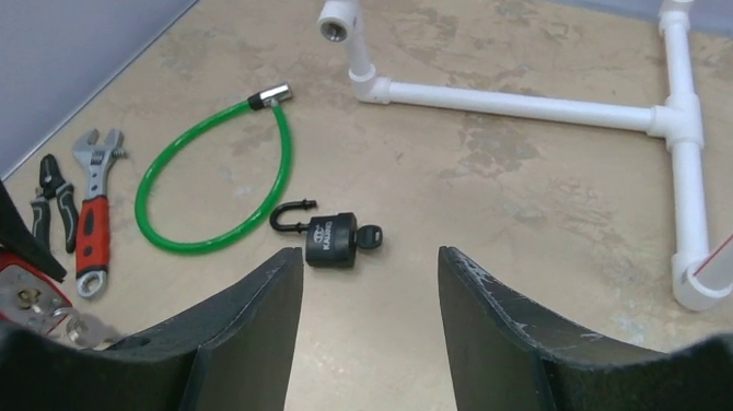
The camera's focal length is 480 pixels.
Tell me the along-axis distance from the gripper's tips to the black padlock at 337,236. Roughly is fine.
21 centimeters
how much to nudge the hand left or right for the black padlock at 337,236
Roughly is fine.
3 centimeters to the left
